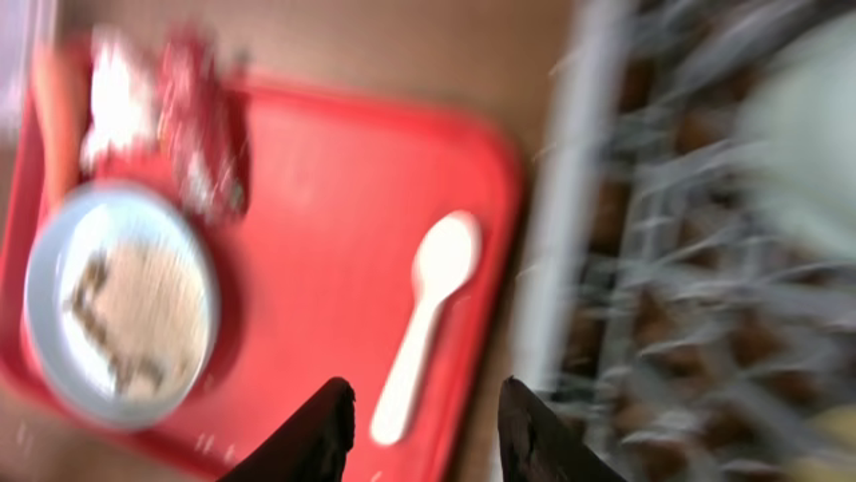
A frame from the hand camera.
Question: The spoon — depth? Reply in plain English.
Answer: Along the camera's viewing axis, the spoon is 284 millimeters out.

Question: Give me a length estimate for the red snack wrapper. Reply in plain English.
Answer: Physically, the red snack wrapper is about 132 millimeters in length.

